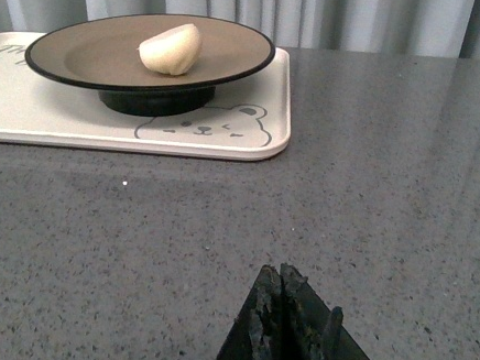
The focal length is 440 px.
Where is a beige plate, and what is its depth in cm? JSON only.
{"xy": [91, 54], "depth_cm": 43.6}
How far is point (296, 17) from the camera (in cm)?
58.1
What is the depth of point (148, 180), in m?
0.311
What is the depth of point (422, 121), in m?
0.409
